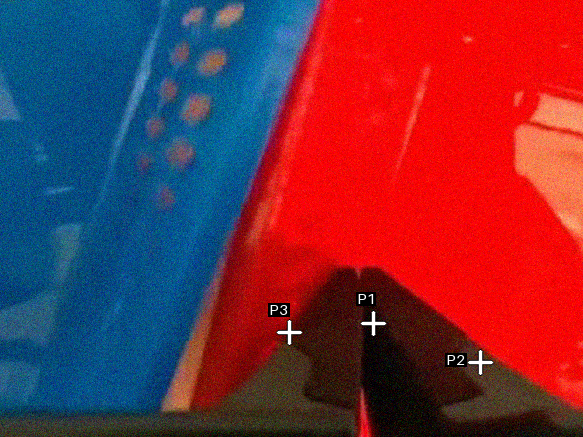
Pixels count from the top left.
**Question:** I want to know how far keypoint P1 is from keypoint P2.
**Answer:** Approximately 2.0 centimeters.

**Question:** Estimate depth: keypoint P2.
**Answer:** 6.9 centimeters.

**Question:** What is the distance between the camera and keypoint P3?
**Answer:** Keypoint P3 sits about 7.8 centimeters away.

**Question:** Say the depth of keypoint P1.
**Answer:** 8.6 centimeters, roughly.

